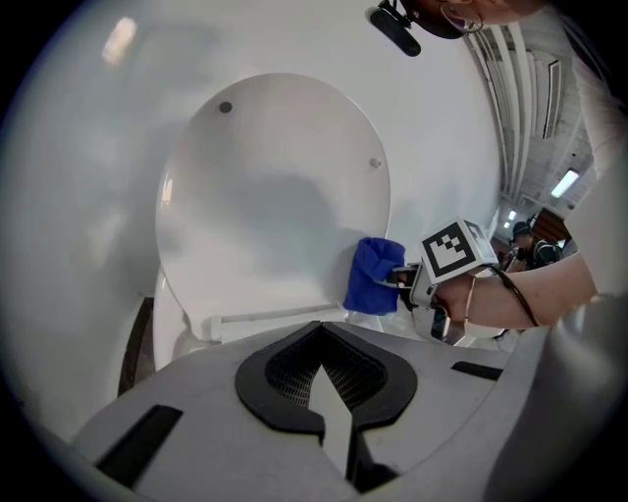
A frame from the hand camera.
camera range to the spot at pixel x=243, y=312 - 23 centimetres
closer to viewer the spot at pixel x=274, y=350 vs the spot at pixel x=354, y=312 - the spot at pixel x=274, y=350
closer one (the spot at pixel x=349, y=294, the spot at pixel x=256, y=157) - the spot at pixel x=256, y=157
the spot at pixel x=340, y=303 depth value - 32 centimetres
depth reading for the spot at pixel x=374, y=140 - 24 centimetres
